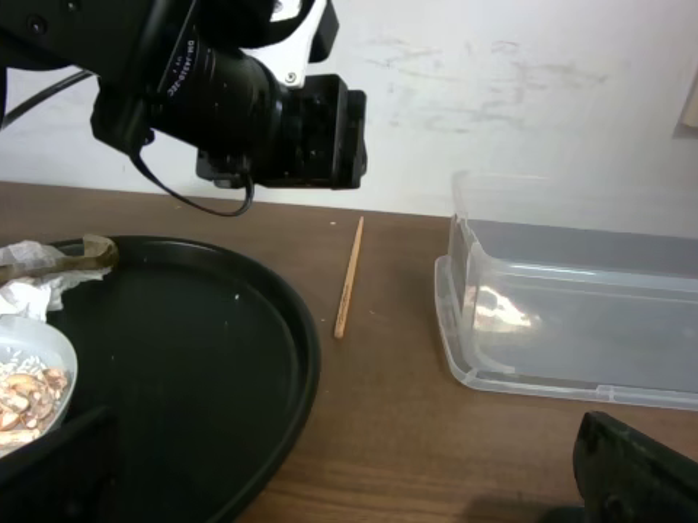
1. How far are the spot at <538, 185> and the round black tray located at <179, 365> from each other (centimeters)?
About 35.0 centimeters
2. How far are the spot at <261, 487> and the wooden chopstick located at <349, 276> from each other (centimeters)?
About 25.7 centimeters
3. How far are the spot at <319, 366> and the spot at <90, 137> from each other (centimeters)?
About 48.1 centimeters
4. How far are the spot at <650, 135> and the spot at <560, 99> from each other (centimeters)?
About 11.6 centimeters
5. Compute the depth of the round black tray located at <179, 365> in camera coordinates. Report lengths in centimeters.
About 35.1 centimeters
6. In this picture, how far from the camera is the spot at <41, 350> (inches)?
About 12.9 inches
